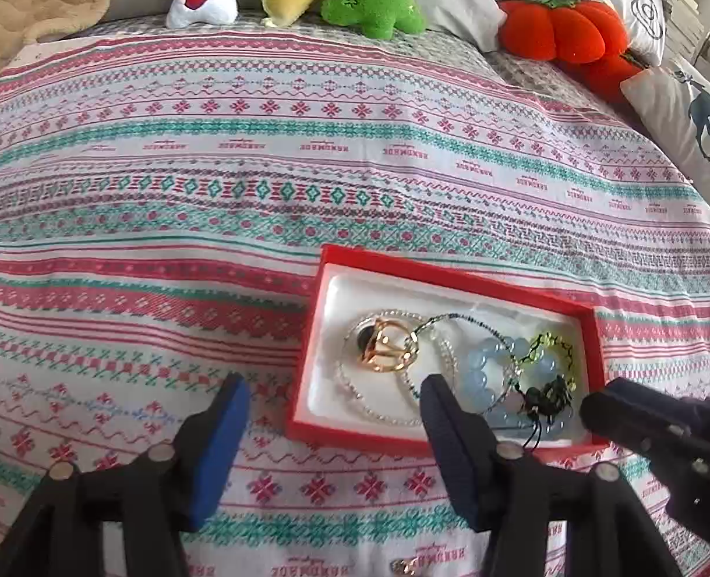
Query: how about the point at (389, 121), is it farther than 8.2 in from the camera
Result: Yes
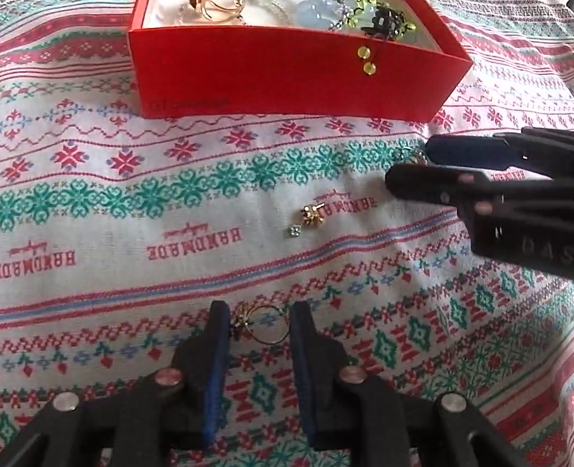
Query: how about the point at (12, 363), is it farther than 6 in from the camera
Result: No
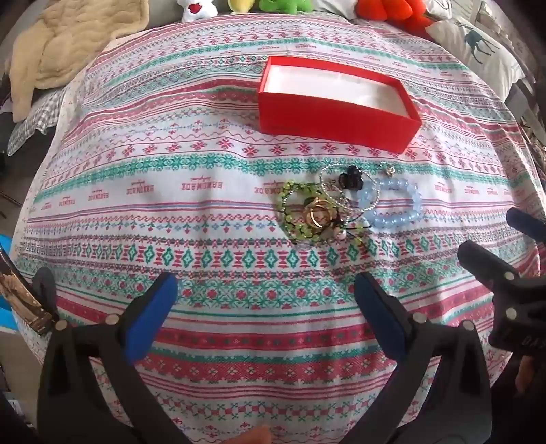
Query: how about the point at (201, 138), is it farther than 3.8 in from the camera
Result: Yes
